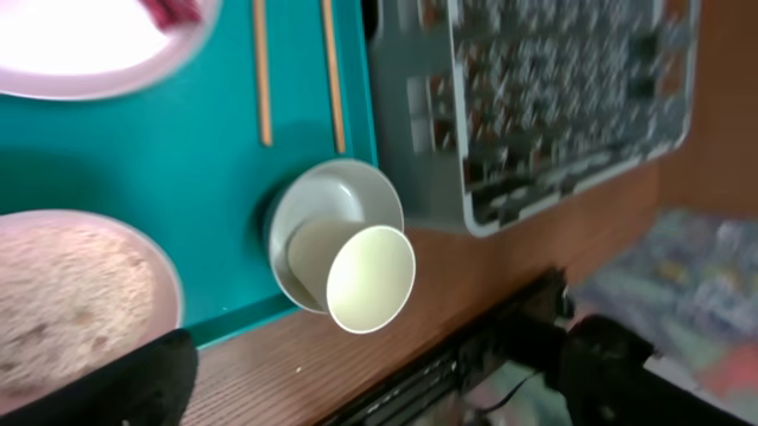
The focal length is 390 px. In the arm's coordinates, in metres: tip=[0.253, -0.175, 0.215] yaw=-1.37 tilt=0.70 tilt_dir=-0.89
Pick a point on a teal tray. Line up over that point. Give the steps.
Teal tray: at (151, 157)
Where the gripper would land: (190, 221)
Offset right in the image ≈ -0.021 m
Offset up in the image ≈ 0.045 m
Image right, in the arm's axes = (cos(yaw), sin(yaw)) = (cos(-1.37), sin(-1.37)) = (0.199, -0.980)
Image up, in the arm's axes = (-sin(yaw), cos(yaw)) = (0.980, 0.199)
Move = offset right × image right + offset up × image up = -0.021 × (0.199, -0.980) + 0.045 × (0.980, 0.199) = (0.040, 0.030) m
New position = tip + move = (0.253, -0.175) + (0.040, 0.030) = (0.293, -0.145) m
Length of the move = √(0.040² + 0.030²) = 0.050 m
Lined up before moving (within 0.02 m)? 0.050 ≥ 0.02, so no
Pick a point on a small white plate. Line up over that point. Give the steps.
Small white plate: at (344, 189)
Where the gripper would land: (190, 221)
Offset right in the image ≈ 0.122 m
Offset up in the image ≈ 0.017 m
Image right, in the arm's axes = (cos(yaw), sin(yaw)) = (cos(-1.37), sin(-1.37)) = (0.199, -0.980)
Image up, in the arm's axes = (-sin(yaw), cos(yaw)) = (0.980, 0.199)
Move = offset right × image right + offset up × image up = 0.122 × (0.199, -0.980) + 0.017 × (0.980, 0.199) = (0.041, -0.116) m
New position = tip + move = (0.253, -0.175) + (0.041, -0.116) = (0.294, -0.291) m
Length of the move = √(0.041² + (-0.116)²) = 0.123 m
Lined up before moving (within 0.02 m)? 0.123 ≥ 0.02, so no
